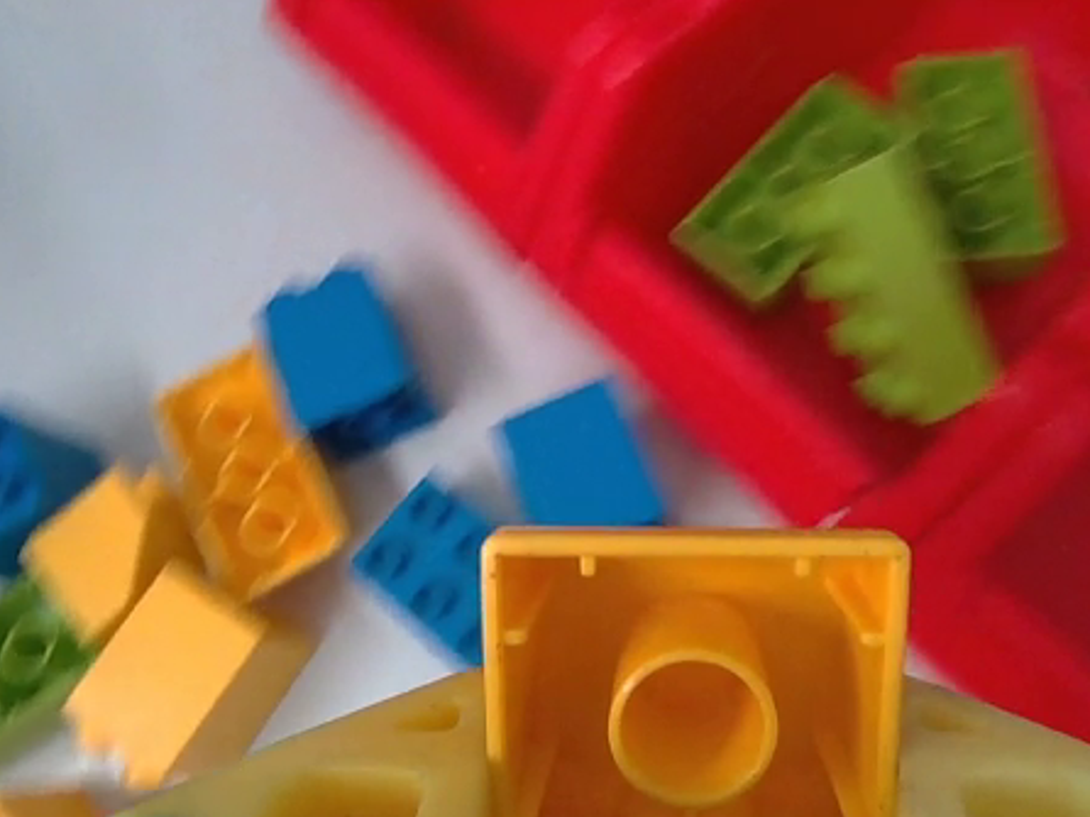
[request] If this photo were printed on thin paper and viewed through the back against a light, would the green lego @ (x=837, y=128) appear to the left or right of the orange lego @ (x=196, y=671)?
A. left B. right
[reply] A. left
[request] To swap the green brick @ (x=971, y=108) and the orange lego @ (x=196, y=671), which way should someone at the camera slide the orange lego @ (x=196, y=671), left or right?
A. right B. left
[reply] A. right
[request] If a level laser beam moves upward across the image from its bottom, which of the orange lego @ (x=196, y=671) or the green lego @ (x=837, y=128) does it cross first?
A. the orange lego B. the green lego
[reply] A. the orange lego
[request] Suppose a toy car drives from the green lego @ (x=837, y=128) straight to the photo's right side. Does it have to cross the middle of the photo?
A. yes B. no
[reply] B. no
